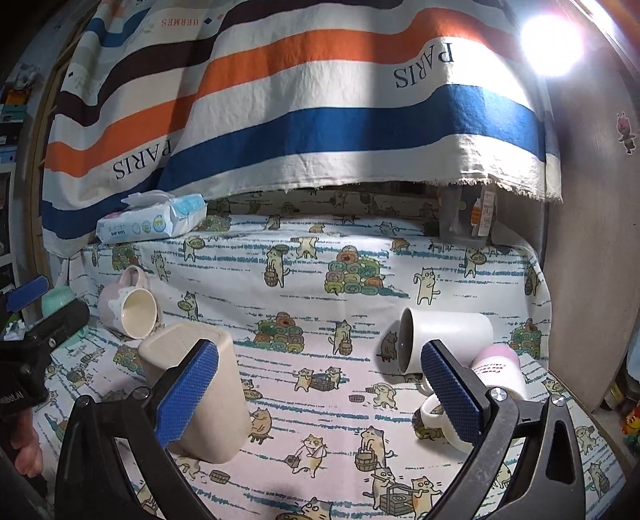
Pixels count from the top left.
**In this picture, how far from the camera is the point at [205, 115] in mm? No need to be exact. Number only.**
297

**In this picture, how far from the camera is the point at [134, 380] in mm? No need to be exact. Number only.**
211

**In this picture, how far from the camera is the point at [145, 405] in mm? No need to be exact. Number only.**
56

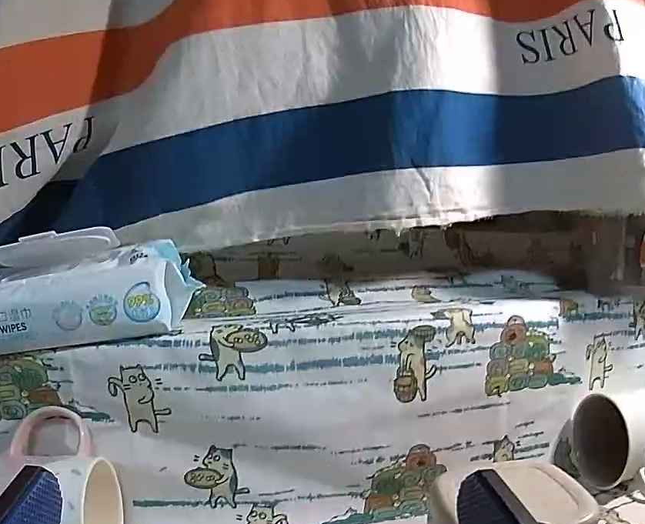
**In this picture, how far from the camera is the point at [319, 171] in mm? No need to be exact. Number only.**
380

**In this picture, how far from the camera is the point at [111, 448] in mm? No need to be exact. Number only.**
290

**In this picture, how far from the camera is the point at [47, 433] in mm? No need to be exact. Number only.**
273

